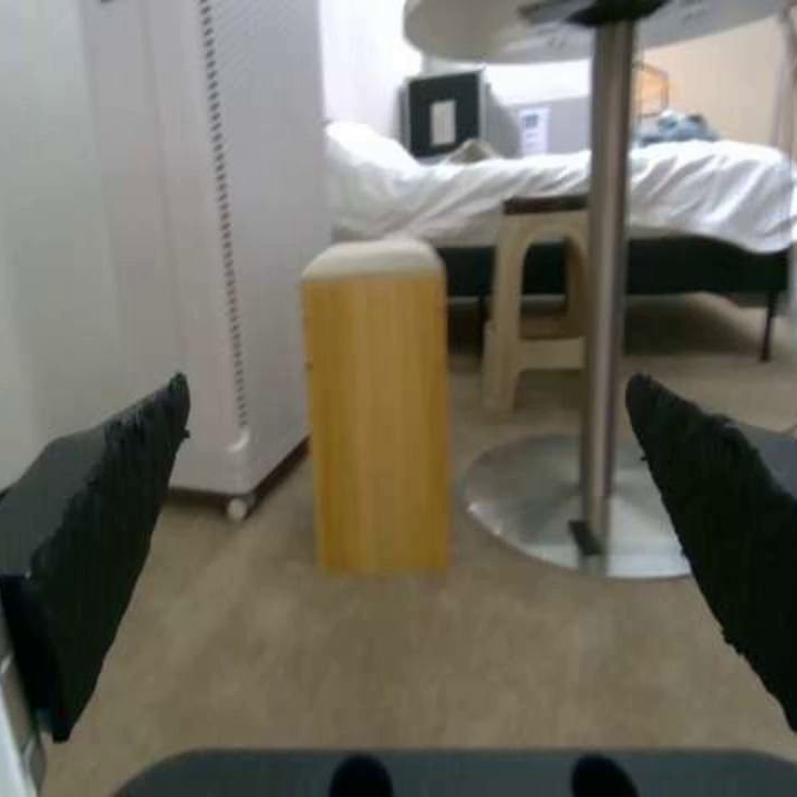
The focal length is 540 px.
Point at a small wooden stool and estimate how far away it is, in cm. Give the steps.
Location: (375, 297)
Endpoints: (311, 410), (448, 403)
Size in pixels = sqrt((448 - 311)^2 + (410 - 403)^2) = 137 px
Physical size: about 23.2 cm
Distance = focal length * physical size / size in pixels = 540 * 23.2 / 137 = 91.4 cm
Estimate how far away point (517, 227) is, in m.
1.571
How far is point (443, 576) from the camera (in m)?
0.935
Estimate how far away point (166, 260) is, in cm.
106.6
